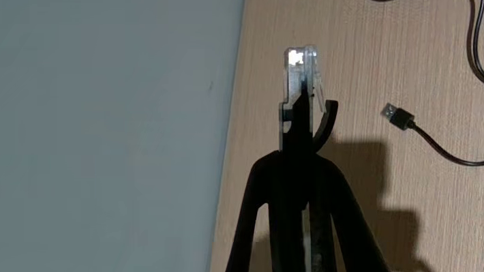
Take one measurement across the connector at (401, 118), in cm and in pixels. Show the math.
Actual span ≈ 3.2 cm
Opposite edges: (383, 109), (413, 125)
Span in pixels = sqrt((413 - 383)^2 + (125 - 109)^2) = 34 px
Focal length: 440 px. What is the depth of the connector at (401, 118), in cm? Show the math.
Distance = focal length * actual span / span in pixels = 440 * 3.2 / 34 = 41.4 cm
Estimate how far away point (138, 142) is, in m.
0.406
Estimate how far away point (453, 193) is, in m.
0.371
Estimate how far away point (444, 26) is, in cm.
40.1
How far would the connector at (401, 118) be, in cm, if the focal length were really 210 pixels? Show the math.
Distance = focal length * actual span / span in pixels = 210 * 3.2 / 34 = 19.8 cm
